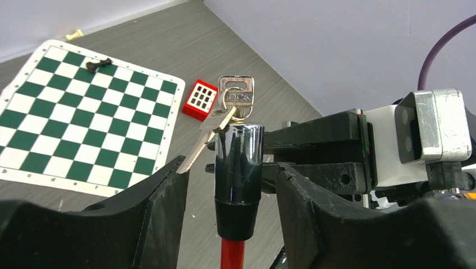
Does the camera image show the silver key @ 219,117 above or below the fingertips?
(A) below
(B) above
(B) above
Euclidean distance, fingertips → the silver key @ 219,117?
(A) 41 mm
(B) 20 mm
(A) 41 mm
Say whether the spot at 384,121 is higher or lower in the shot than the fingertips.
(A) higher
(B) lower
(A) higher
